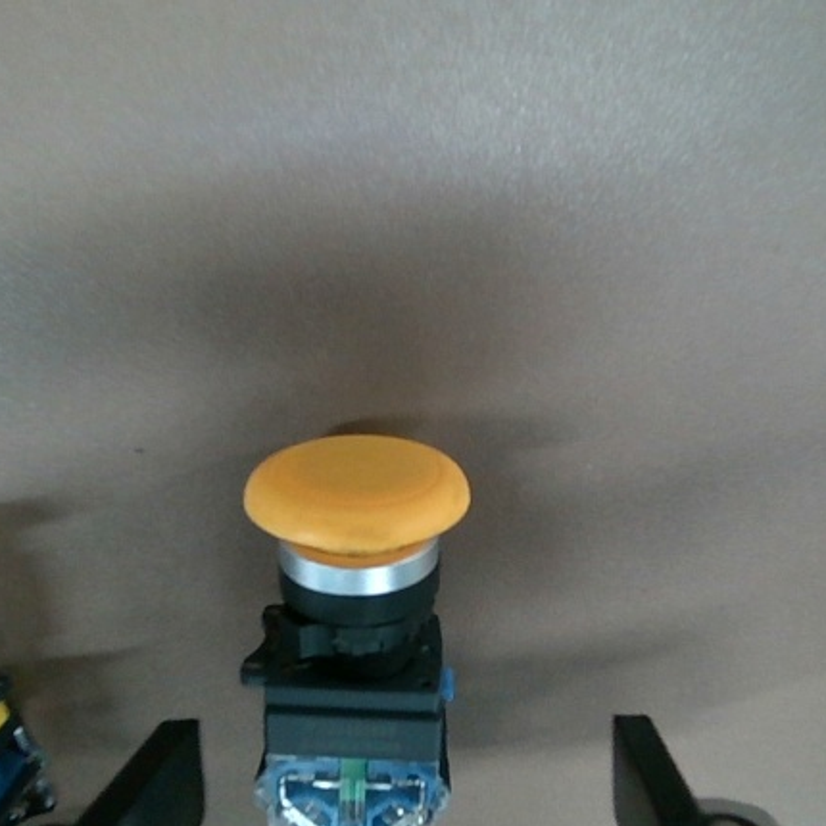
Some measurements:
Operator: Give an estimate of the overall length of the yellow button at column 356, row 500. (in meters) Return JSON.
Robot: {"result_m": 0.039}
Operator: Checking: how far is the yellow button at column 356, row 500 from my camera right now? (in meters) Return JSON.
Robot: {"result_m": 0.126}
